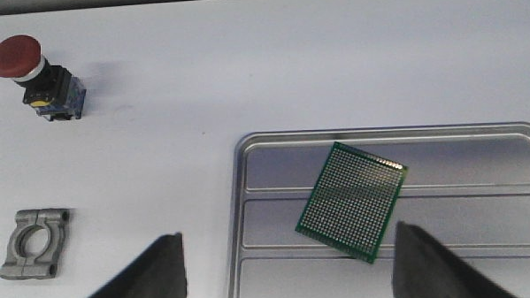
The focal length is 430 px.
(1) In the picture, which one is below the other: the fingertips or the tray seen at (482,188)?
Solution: In the picture, the fingertips are below the tray seen at (482,188).
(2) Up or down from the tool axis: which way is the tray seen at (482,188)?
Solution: Move down.
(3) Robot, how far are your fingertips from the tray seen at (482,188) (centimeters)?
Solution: That's about 24.3 centimeters.
